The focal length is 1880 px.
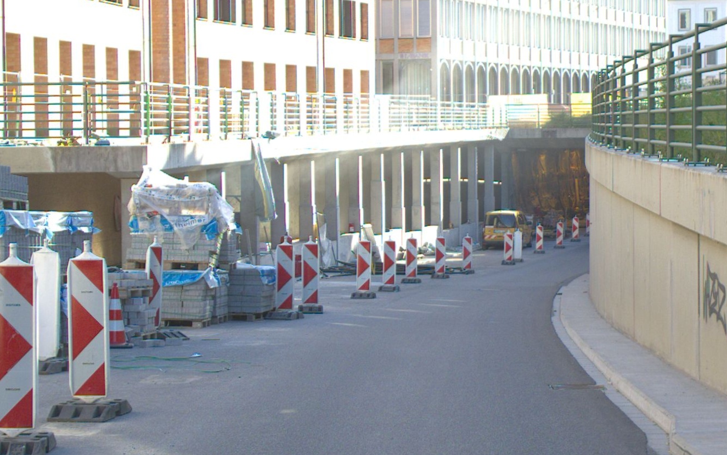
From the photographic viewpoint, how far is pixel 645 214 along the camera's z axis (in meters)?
22.3

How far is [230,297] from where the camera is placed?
2768 cm

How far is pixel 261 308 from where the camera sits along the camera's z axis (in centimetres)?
2886

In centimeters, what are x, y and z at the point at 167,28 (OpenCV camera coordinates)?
(-794, -797, 7613)

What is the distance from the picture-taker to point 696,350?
55.6ft

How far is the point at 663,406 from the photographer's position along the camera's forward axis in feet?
46.2

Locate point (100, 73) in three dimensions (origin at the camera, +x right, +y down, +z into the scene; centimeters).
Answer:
(-945, -548, 6757)

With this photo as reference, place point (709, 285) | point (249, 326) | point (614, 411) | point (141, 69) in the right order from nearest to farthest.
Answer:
point (614, 411) < point (709, 285) < point (249, 326) < point (141, 69)

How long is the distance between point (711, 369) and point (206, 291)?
11.9 metres

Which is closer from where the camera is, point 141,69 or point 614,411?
point 614,411

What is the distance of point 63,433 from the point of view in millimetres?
13109

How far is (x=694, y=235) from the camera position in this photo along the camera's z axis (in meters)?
17.0

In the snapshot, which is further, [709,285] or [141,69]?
[141,69]

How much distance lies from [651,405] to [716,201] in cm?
172

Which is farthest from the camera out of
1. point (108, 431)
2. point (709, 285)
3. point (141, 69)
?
point (141, 69)

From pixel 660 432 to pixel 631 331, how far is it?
10.9 meters

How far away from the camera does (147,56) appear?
248 ft

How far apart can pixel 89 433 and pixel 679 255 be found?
7.22 metres

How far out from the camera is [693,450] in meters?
11.4

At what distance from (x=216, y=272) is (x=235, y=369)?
752cm

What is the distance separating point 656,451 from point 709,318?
3870mm

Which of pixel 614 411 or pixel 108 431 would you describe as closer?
pixel 108 431

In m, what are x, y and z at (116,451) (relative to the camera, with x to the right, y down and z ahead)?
(-1.57, 1.42, 11.97)
